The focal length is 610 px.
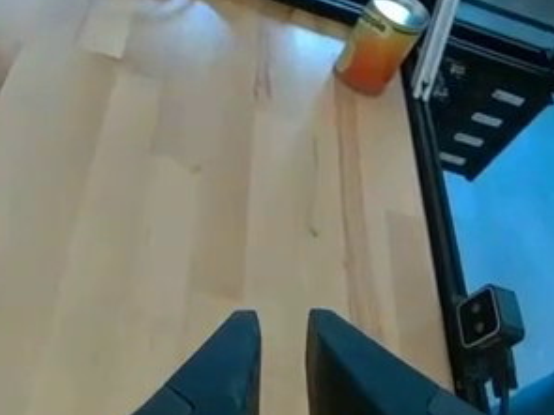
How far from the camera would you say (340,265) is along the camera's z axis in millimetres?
550

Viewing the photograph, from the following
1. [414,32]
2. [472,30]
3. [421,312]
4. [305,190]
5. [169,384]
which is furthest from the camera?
[472,30]

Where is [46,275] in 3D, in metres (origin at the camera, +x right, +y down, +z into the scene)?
(-0.171, 0.050, 0.435)

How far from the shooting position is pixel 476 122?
2.985 feet

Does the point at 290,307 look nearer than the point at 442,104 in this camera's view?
Yes

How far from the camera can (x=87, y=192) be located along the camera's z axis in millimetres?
494

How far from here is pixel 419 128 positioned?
28.25 inches

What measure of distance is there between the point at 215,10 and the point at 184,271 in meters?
0.366

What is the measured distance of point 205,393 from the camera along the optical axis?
0.071 m

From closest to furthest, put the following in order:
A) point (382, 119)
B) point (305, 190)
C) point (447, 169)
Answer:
point (305, 190), point (382, 119), point (447, 169)

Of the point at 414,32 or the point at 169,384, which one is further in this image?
the point at 414,32

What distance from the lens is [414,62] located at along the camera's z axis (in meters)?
0.789

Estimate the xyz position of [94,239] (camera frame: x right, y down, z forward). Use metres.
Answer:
(-0.144, 0.025, 0.469)

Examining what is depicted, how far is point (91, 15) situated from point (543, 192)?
200.1 cm

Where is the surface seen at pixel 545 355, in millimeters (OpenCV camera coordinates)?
(750, 419, 1763)

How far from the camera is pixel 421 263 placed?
591 millimetres

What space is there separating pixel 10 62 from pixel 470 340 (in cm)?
47.9

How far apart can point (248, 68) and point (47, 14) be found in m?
0.217

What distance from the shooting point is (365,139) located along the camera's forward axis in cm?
67.3

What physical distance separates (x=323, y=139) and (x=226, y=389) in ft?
1.920

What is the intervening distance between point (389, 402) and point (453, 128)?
0.895 metres

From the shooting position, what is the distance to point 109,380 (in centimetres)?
40.5

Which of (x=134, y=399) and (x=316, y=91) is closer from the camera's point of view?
(x=134, y=399)
